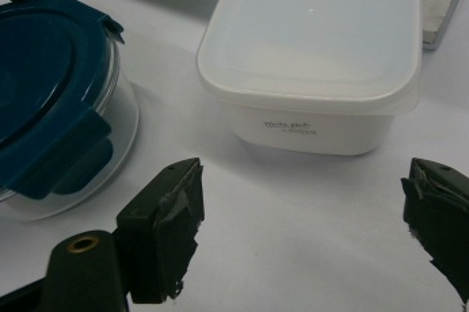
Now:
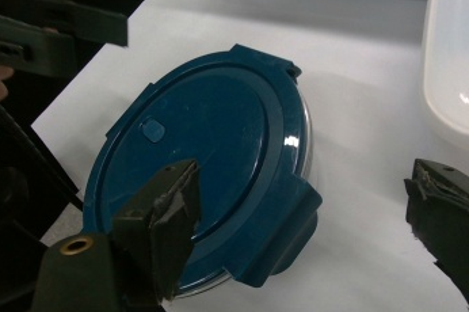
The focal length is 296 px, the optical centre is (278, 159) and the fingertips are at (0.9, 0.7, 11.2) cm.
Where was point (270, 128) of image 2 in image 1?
[75, 68]
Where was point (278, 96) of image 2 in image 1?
[88, 42]
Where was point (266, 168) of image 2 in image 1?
[62, 97]
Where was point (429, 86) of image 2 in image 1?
[202, 53]
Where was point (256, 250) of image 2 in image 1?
[32, 162]
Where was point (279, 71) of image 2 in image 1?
[95, 21]
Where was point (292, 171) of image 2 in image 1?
[81, 99]
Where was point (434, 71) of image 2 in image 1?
[210, 42]
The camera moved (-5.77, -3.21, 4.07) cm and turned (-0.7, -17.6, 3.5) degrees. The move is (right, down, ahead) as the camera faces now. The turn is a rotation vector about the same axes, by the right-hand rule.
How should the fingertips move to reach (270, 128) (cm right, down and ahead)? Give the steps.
Match in image 1: (75, 68)
Lens distortion: small
Corrected for the turn = (75, 68) rotated by (0.7, 17.6, -3.5) degrees = (184, 85)
Parallax in x = 184 - 270 = -86 px
Pixels from centre = 184 - 278 = -94 px
Depth = (focal length * move right - pixels from centre * move ahead) / parallax = (296 * (-5.77) - (-94) * 4.07) / (-86) = (-1707.92 - (-382.58)) / (-86) = -1325.34 / (-86) = 15.4 cm
Right of the camera = (x - centre x) * depth / focal length = (270 - 278) * 15.4 / 296 = -0.4 cm
Down from the camera = (y - centre y) * depth / focal length = (128 - 159) * 15.4 / 296 = -1.6 cm
Offset = (right, down, depth) - fingertips = (-0.4, -1.6, 15.4) - (0.9, 0.7, 11.2) = (-1.3, -2.3, 4.2) cm
Is that point where the fingertips would close? no
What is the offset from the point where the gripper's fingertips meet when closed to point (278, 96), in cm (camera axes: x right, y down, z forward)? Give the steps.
Match in image 1: (88, 42)
Lens distortion: small
Corrected for the turn = (88, 42) rotated by (0.7, 17.6, -3.5) degrees = (192, 61)
Parallax in x = 192 - 278 = -86 px
Pixels from centre = 192 - 278 = -86 px
Depth = (focal length * move right - pixels from centre * move ahead) / parallax = (296 * (-5.77) - (-86) * 4.07) / (-86) = (-1707.92 - (-350.02)) / (-86) = -1357.9 / (-86) = 15.8 cm
Right of the camera = (x - centre x) * depth / focal length = (278 - 278) * 15.8 / 296 = 0.0 cm
Down from the camera = (y - centre y) * depth / focal length = (96 - 159) * 15.8 / 296 = -3.4 cm
Offset = (right, down, depth) - fingertips = (0.0, -3.4, 15.8) - (0.9, 0.7, 11.2) = (-0.9, -4.1, 4.6) cm
Is that point where the fingertips would close? no
